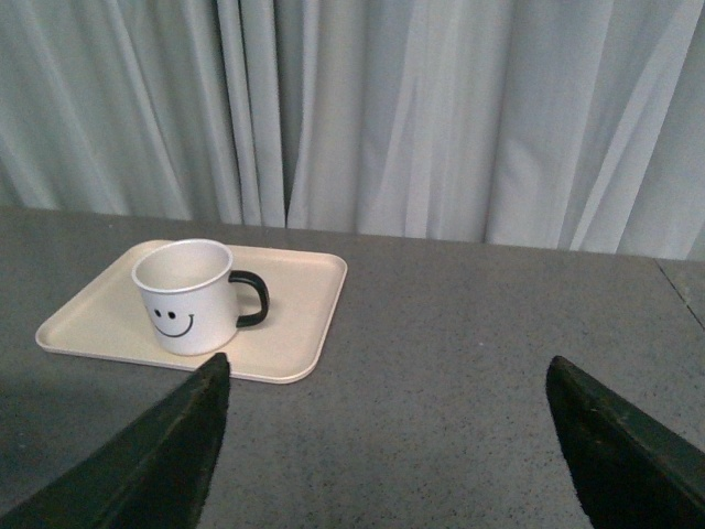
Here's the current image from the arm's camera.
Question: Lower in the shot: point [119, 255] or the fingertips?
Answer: the fingertips

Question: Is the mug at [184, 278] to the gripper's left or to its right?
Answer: left

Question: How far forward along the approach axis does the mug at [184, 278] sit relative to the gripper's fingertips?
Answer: 33.3 centimetres

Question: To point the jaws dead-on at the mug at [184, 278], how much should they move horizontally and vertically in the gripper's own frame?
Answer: left 19.3 centimetres; down 17.8 centimetres

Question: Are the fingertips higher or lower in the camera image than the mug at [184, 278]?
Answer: lower

